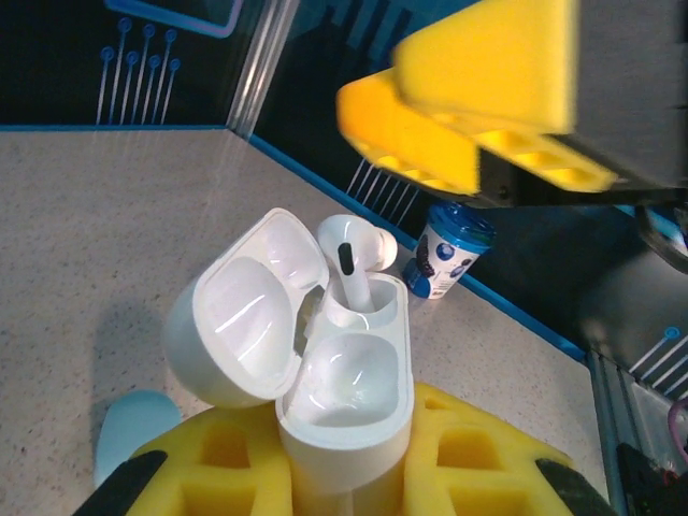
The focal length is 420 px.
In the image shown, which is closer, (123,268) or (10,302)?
(10,302)

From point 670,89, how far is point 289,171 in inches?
25.61

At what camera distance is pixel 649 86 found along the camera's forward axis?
3.68 inches

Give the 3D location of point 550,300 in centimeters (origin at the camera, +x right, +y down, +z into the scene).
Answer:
(32.6, 6.8, 65.5)

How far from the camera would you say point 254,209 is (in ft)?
1.793

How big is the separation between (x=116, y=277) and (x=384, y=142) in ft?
0.956

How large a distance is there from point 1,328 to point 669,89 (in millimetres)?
352

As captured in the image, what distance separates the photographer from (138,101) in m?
0.609

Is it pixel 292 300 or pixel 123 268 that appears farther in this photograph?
pixel 123 268

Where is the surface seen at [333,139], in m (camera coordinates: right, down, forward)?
(-0.018, -0.211, 0.748)

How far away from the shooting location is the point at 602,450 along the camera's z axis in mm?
448

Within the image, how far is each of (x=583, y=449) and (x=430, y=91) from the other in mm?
464

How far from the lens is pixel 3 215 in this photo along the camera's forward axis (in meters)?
0.347

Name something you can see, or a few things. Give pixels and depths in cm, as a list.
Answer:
- open charging case [350, 393]: 6.8 cm

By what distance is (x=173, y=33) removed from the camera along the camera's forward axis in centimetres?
59.5

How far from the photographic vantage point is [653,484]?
1.352ft

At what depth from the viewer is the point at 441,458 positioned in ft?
0.220

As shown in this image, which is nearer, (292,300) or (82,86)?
(292,300)
